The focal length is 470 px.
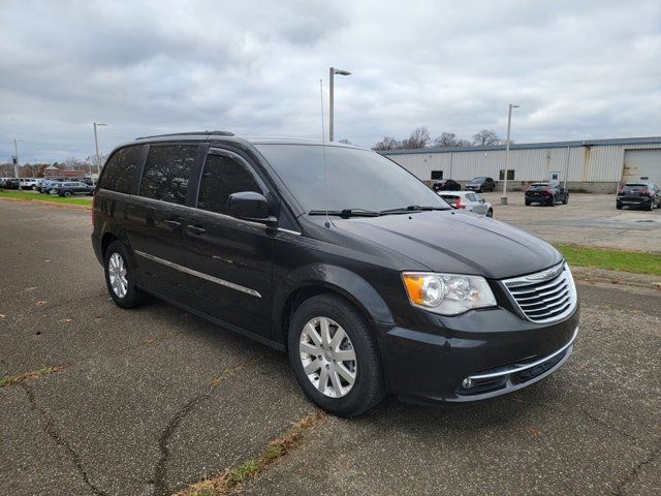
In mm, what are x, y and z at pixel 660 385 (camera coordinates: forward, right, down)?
(3447, 2420, 1011)

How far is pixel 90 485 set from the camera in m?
2.38

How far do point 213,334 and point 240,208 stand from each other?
177 cm

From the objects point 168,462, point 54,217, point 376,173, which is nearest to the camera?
point 168,462

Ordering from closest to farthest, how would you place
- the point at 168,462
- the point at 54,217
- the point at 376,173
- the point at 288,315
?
the point at 168,462 < the point at 288,315 < the point at 376,173 < the point at 54,217

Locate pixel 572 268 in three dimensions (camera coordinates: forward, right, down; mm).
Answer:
(7363, 3793, 315)

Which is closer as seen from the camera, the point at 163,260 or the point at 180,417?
the point at 180,417

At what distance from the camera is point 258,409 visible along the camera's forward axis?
3.10m

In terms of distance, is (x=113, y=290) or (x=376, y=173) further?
(x=113, y=290)

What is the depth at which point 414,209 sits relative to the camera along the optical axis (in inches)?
149

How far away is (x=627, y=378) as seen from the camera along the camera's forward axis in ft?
11.7

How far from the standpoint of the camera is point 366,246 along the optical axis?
282 centimetres

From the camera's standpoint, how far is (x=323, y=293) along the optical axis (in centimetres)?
300

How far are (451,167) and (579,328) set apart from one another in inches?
2031

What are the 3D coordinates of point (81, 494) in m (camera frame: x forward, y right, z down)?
(2.31, -1.22, 1.21)

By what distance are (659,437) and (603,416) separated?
303 mm

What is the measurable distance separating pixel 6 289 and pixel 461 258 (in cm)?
609

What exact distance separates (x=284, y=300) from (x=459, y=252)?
120cm

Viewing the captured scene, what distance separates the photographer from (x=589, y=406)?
3141 millimetres

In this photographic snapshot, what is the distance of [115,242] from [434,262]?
12.9 ft

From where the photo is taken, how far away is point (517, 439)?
2770 mm

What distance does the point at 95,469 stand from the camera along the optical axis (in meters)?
2.50

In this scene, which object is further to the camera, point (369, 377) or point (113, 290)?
point (113, 290)
